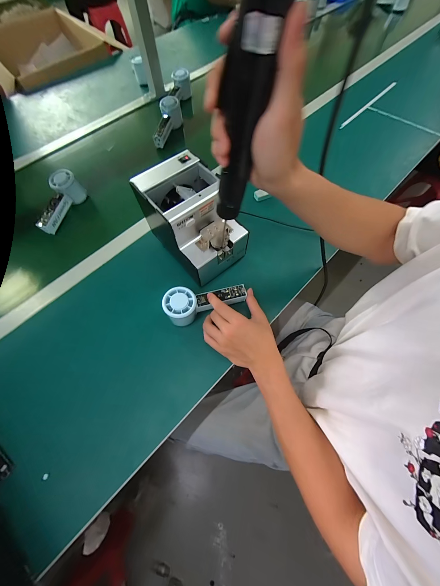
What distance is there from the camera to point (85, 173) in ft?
1.868

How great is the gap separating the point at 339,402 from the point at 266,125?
33.0 cm

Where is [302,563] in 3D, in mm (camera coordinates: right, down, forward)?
(311, 1013, 788)

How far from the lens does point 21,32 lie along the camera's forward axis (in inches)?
37.41

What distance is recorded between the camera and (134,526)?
79.2cm

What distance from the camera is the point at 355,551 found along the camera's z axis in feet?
0.763

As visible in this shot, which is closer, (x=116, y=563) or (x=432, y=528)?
(x=432, y=528)

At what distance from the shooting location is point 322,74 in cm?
124.9

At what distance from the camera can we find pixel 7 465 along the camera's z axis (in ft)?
1.038

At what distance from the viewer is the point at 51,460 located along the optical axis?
1.058ft

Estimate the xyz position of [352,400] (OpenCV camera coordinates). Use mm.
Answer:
(167, 135, 265)

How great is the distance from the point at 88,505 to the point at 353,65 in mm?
2196

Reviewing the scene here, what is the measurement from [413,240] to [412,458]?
0.832 feet

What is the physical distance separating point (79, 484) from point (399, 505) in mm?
387

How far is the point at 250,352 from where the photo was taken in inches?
13.62

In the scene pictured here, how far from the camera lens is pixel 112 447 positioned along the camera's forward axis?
1.103 feet

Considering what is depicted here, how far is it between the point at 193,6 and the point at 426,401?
173.1cm

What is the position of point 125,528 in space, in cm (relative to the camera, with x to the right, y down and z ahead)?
(-34.1, 85.7, 76.3)

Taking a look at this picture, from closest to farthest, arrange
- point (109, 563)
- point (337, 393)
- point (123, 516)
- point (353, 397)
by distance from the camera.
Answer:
point (353, 397), point (337, 393), point (109, 563), point (123, 516)

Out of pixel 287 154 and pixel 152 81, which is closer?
pixel 287 154

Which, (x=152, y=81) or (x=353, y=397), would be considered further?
(x=152, y=81)

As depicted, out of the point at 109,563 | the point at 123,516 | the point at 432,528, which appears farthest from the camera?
the point at 123,516

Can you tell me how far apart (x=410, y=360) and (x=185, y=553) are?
1110 millimetres
